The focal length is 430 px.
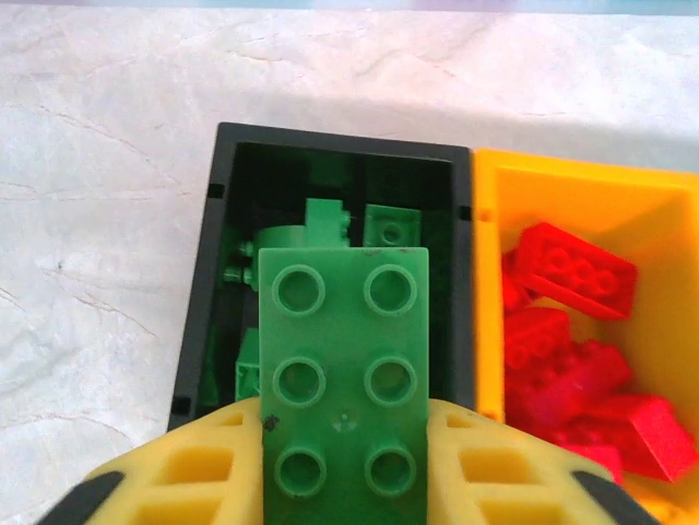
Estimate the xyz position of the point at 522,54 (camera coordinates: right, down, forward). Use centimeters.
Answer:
(13.5, -15.7, 31.9)

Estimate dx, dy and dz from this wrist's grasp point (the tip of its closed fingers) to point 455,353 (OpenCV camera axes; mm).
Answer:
(46, 2, 84)

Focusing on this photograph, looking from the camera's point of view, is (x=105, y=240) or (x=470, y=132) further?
(x=470, y=132)

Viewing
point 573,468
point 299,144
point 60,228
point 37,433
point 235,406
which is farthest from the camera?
point 60,228

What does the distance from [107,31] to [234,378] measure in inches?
9.92

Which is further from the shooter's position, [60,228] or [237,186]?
[60,228]

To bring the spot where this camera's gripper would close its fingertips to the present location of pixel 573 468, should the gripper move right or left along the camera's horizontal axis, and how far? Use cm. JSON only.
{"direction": "right", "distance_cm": 3.4}

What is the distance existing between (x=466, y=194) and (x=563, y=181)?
51mm

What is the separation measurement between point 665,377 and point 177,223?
27.5cm

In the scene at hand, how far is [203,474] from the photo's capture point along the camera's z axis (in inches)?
2.63

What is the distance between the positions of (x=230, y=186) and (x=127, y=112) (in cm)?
14.1

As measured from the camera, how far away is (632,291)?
230 millimetres

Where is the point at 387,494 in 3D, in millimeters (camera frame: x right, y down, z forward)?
(8, 40, 74)

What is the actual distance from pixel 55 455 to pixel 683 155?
0.446 meters

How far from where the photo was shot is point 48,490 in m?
0.218

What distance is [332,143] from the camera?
0.199 metres

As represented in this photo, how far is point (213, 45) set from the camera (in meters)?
0.296

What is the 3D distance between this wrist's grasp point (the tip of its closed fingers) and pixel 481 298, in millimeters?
109

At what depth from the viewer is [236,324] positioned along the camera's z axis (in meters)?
0.228

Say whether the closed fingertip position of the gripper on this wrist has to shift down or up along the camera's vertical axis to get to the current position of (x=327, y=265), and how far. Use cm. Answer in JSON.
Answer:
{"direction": "up", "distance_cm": 3.5}

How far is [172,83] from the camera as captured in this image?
0.285m

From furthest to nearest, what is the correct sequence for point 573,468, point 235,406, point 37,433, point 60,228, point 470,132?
point 470,132 > point 60,228 > point 37,433 > point 235,406 > point 573,468

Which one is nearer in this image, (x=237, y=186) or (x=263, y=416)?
(x=263, y=416)

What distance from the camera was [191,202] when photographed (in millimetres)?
265

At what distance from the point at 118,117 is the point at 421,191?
0.201 m

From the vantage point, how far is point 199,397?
168 millimetres

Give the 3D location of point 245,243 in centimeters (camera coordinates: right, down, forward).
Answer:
(-5.3, -1.1, 23.1)
